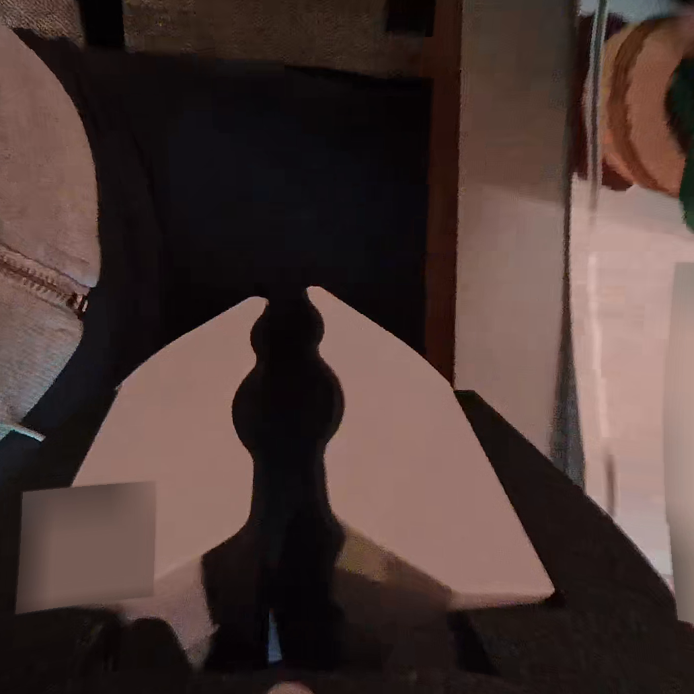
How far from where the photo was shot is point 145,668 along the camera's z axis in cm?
5.4

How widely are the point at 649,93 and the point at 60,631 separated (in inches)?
7.70

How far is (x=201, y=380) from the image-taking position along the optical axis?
94 millimetres

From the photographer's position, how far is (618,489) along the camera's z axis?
6.18 inches

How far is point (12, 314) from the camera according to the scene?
156mm

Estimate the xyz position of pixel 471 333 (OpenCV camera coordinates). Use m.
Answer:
(0.033, -0.004, 0.158)

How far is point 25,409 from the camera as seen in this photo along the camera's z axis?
175 mm

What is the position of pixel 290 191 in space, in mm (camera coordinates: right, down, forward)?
(-33, -83, 287)

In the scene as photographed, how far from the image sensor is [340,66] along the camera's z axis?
93.1 centimetres

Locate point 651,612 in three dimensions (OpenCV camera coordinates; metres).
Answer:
(0.034, 0.030, 0.066)

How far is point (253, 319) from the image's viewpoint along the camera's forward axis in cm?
11.2

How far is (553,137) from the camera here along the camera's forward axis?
0.171 metres

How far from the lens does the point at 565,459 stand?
157 mm
